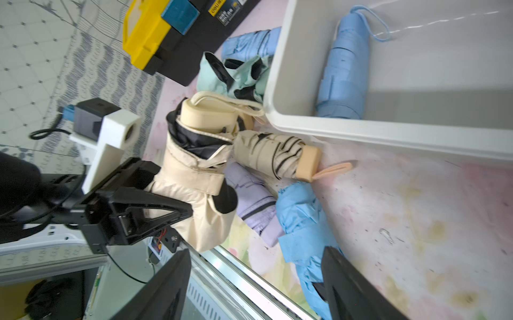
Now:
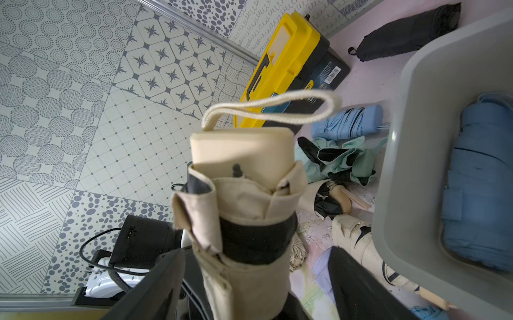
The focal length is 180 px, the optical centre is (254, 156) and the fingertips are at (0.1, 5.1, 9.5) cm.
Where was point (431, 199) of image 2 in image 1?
[311, 90]
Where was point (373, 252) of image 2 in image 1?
[266, 151]
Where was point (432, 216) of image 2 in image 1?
[310, 105]
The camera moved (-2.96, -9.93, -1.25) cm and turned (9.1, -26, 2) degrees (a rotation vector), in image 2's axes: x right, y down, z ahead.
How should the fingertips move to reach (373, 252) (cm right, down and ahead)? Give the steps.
Match in image 1: (266, 151)
Lens distortion: small, but non-square pixels can throw off triangulation
Estimated depth ~ 26.8 cm
Right of the camera ~ 17.8 cm
Down from the camera ~ 13.4 cm
From the fingertips = (right, down, depth) - fingertips = (17.8, 13.4, 26.8) - (0.1, 5.1, 9.5) = (17.7, 8.3, 17.3) cm
Would closing now pinch that exact spot? no
